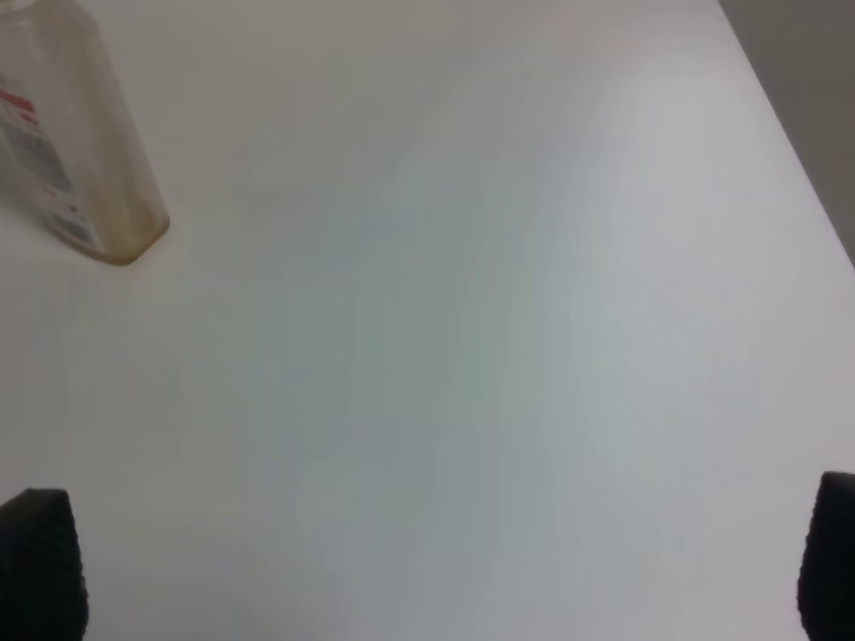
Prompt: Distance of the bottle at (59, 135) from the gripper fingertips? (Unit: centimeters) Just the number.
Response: 30

